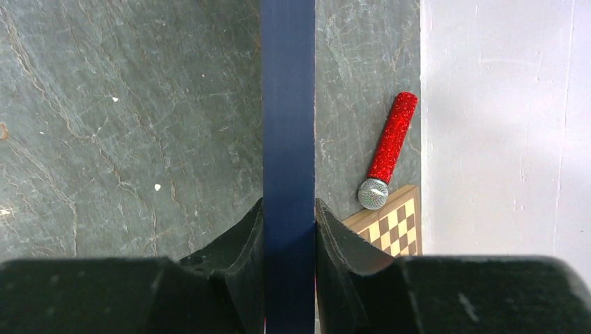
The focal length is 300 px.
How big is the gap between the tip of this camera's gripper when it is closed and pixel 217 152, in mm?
239

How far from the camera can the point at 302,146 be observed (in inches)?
4.27

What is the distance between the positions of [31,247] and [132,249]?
8.3 cm

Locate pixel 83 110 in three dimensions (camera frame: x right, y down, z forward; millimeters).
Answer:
(-197, -54, 279)

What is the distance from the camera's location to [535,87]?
510 millimetres

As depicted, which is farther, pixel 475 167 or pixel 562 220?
pixel 475 167

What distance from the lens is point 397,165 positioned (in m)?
0.613

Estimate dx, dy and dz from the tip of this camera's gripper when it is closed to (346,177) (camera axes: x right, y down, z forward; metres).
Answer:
(0.090, -0.001, 0.367)

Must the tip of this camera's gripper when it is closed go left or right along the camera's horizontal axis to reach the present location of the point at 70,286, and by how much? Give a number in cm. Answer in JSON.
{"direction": "left", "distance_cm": 2.3}

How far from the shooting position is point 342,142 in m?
0.504

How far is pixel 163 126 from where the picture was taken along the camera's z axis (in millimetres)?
325

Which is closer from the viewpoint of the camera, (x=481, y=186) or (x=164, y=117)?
(x=164, y=117)

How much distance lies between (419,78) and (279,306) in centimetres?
63.6

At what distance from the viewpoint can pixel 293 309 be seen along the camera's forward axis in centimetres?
11.4

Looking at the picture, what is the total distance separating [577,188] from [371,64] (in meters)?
0.398

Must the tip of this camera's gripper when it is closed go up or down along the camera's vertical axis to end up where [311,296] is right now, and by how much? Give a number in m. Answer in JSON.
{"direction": "down", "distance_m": 0.031}

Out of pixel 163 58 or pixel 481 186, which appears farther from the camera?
pixel 481 186

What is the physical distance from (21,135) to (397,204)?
551 mm

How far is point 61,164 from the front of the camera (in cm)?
27.3

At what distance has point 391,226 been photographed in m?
0.573

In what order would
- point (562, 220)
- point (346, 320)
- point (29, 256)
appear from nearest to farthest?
point (346, 320) → point (29, 256) → point (562, 220)

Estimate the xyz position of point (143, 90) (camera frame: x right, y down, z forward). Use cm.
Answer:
(-15.6, -8.0, 30.9)

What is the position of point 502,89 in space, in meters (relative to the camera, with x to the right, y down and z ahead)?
(0.382, -0.144, 0.546)

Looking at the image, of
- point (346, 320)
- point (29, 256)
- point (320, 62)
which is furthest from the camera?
point (320, 62)

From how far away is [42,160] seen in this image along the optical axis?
26.4 centimetres

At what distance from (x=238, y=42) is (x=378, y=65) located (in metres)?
0.284

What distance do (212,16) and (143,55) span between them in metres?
0.094
